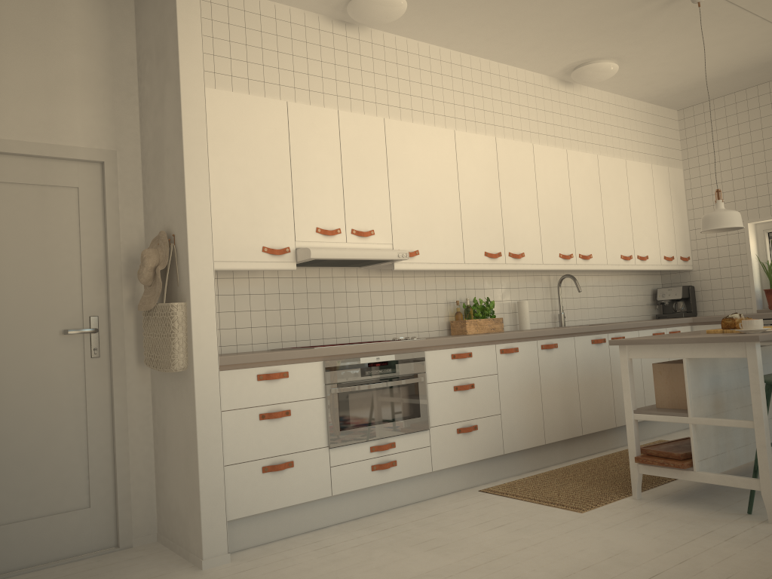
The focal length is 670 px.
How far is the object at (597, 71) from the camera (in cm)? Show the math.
Endpoints: (570, 76), (618, 68)
Physical span ~ 37.5 cm
Apparent span = sqrt((618 - 570)**2 + (76 - 68)**2) = 49 px
Distance from the camera = focal length * physical span / apparent span = 670 * 37.5 / 49 = 512.8 cm
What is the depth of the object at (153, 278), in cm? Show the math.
Endpoints: (160, 231), (146, 310)
Physical span ~ 39.1 cm
Apparent span = sqrt((160 - 146)**2 + (310 - 231)**2) = 80 px
Distance from the camera = focal length * physical span / apparent span = 670 * 39.1 / 80 = 327.5 cm
